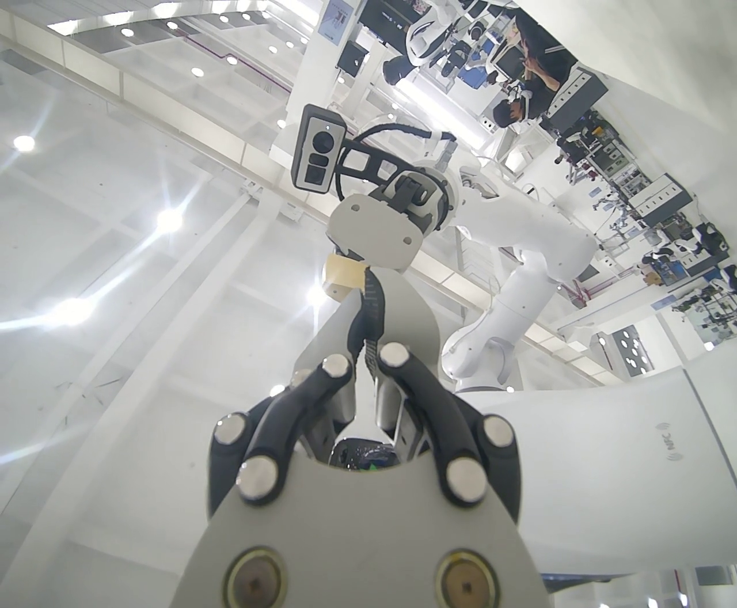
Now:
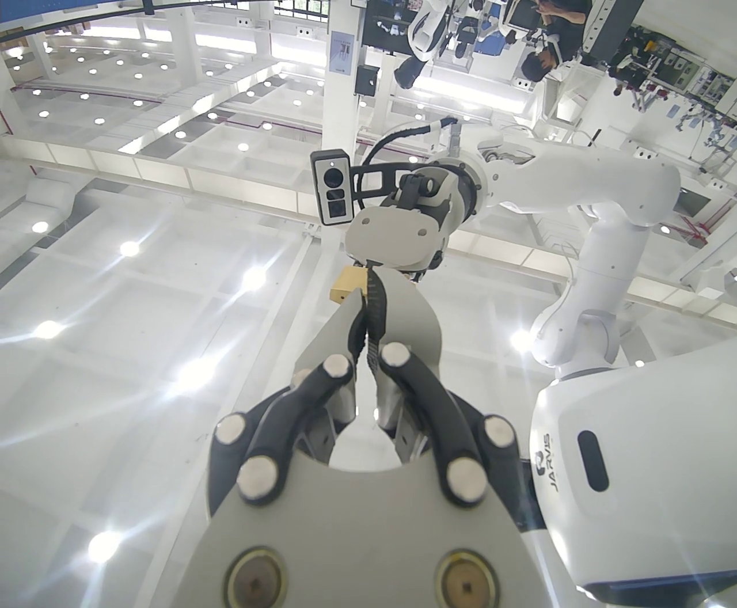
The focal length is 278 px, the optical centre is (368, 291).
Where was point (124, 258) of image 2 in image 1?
[19, 154]
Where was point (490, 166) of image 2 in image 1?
[463, 190]
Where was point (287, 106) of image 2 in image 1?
[261, 49]
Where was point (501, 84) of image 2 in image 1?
[470, 116]
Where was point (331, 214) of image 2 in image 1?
[307, 178]
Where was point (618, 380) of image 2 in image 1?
[508, 401]
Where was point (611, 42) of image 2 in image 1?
[570, 116]
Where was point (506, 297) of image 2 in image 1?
hidden
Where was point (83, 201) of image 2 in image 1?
out of view
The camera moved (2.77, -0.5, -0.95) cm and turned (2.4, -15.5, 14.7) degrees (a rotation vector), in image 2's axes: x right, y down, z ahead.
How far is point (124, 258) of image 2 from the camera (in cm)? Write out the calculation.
In image 1: (19, 154)
Lens distortion: too large to triangulate
Depth ≈ 423.0 cm
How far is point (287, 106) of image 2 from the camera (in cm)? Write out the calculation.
In image 1: (261, 49)
Lens distortion: too large to triangulate
Depth ≈ 661.6 cm
